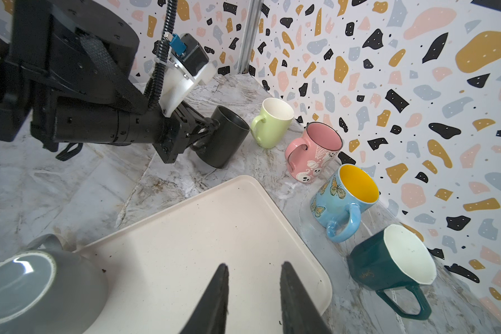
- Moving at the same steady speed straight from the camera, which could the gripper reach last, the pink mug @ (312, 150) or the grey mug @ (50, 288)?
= the pink mug
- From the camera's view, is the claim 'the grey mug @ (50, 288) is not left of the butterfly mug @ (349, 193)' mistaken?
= yes
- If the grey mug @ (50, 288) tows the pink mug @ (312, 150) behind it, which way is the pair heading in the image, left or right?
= left
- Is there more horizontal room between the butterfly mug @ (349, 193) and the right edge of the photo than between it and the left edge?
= no
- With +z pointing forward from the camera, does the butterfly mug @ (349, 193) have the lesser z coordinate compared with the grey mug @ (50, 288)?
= no
